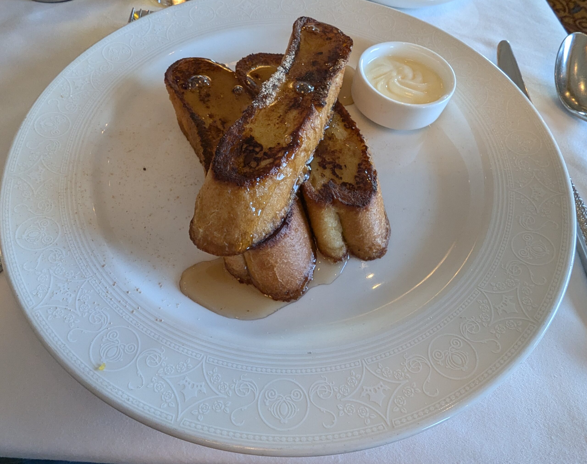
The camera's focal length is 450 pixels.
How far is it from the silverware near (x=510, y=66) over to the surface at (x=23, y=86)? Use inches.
Around 12.1 inches.

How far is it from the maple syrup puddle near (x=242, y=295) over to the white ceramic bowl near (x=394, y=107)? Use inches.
Around 5.4 inches.

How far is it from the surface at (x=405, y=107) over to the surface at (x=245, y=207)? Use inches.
Around 4.9 inches.

